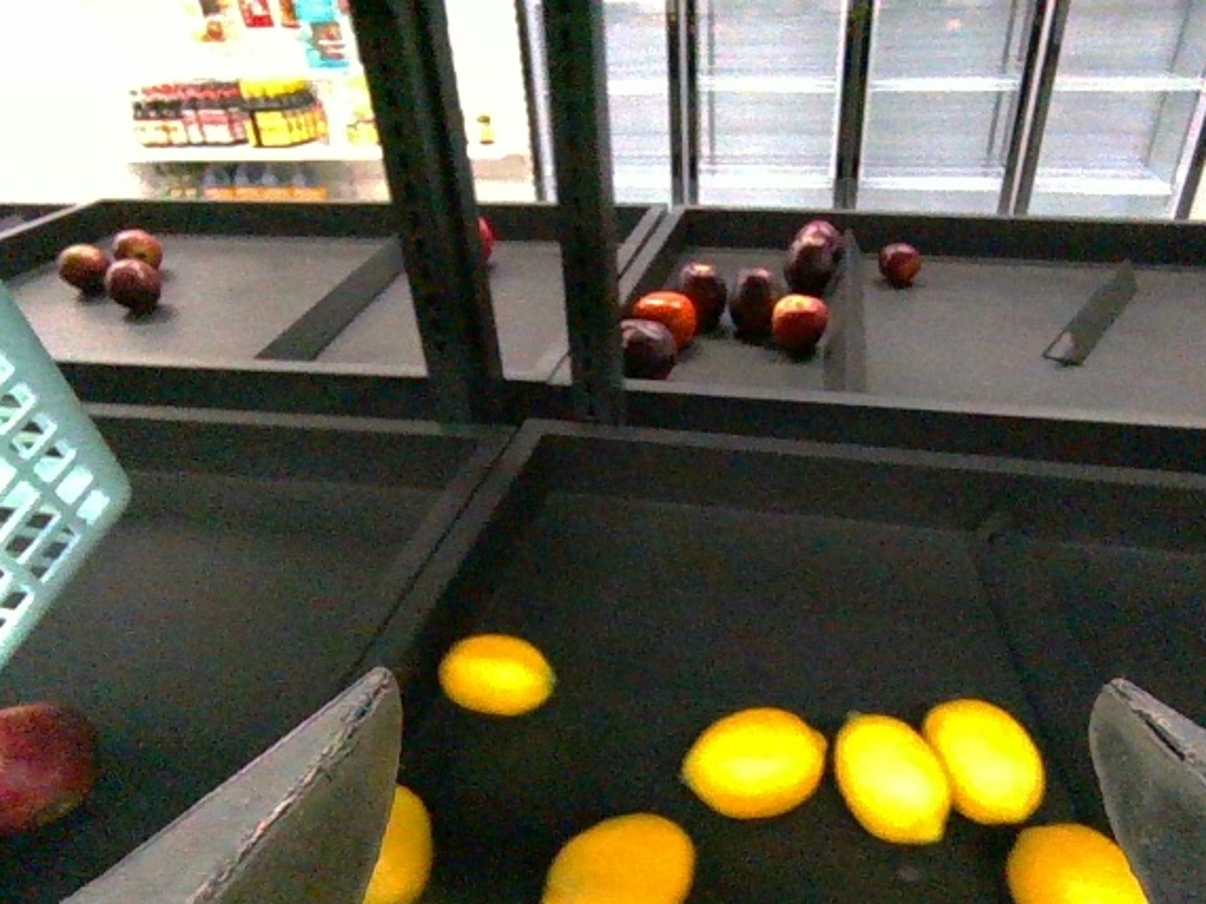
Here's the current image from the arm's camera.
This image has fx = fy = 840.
**Question:** Tell me how far into the scene the lemon at (755, 763) sits, measured from the camera. I need it in millimetres. Format: JSON
**Answer:** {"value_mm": 515}

**Question:** Let me know whether the lemon at (755, 763) exceeds 40 millimetres in width. Format: JSON
**Answer:** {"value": true}

